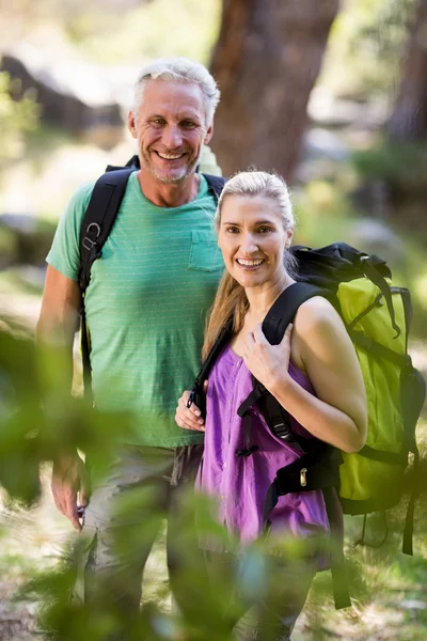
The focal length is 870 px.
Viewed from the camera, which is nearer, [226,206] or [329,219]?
[226,206]

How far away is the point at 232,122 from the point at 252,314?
16.2 ft

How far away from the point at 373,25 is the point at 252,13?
1049 centimetres

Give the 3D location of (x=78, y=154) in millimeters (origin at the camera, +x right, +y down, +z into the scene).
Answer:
(-2384, -2930, 15312)

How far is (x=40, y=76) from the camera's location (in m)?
16.8

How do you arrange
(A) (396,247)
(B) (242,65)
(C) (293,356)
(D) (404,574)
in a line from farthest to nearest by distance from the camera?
(A) (396,247) > (B) (242,65) > (D) (404,574) > (C) (293,356)

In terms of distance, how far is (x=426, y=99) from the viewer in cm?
1698

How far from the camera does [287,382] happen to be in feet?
6.30

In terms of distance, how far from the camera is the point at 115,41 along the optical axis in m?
23.8

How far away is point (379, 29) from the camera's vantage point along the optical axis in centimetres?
1587

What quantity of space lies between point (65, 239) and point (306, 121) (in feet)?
17.3

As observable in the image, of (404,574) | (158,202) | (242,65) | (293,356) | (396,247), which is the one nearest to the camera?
(293,356)

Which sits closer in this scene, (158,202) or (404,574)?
(158,202)

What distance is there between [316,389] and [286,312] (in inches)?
7.6

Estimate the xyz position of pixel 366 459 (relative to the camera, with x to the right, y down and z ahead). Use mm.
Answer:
(366, 333, 2074)

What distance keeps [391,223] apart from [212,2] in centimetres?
915

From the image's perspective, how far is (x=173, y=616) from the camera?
34.7 inches

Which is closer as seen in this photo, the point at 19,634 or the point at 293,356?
the point at 293,356

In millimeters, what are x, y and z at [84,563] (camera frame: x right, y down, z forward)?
(-127, 240, 858)

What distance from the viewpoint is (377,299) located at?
209 centimetres

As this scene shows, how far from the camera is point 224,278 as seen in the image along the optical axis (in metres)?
2.27

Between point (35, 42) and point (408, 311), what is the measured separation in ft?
70.2

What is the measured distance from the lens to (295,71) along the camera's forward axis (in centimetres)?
685
